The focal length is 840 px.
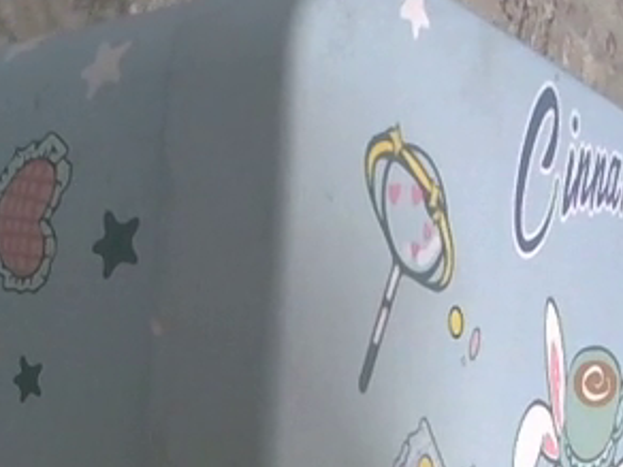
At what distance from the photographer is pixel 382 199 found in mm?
83

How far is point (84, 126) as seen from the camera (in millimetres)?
86

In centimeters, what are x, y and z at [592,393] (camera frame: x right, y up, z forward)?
(4.5, -2.6, 14.1)

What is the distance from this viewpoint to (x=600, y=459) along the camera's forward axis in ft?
0.483

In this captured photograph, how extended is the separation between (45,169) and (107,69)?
0.52 inches

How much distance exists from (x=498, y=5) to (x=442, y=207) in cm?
22.7

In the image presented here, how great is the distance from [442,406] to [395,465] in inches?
0.44

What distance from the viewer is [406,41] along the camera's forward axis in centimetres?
8.6

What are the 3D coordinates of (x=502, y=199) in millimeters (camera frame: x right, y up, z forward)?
(23, 4, 106)

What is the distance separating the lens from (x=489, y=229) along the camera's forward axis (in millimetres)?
103

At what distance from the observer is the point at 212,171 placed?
0.075 meters

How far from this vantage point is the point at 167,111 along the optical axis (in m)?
0.079

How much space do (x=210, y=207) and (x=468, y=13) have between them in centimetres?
4.1

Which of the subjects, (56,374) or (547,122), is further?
(547,122)

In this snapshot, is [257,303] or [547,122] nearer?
[257,303]

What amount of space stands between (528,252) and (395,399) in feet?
0.121

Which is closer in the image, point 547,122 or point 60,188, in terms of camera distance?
point 60,188

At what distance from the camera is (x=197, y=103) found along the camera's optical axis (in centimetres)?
7.7

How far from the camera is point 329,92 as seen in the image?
76 millimetres

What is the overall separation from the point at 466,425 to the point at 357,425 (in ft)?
0.082

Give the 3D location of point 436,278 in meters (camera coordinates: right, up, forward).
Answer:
(0.013, -0.005, 0.093)
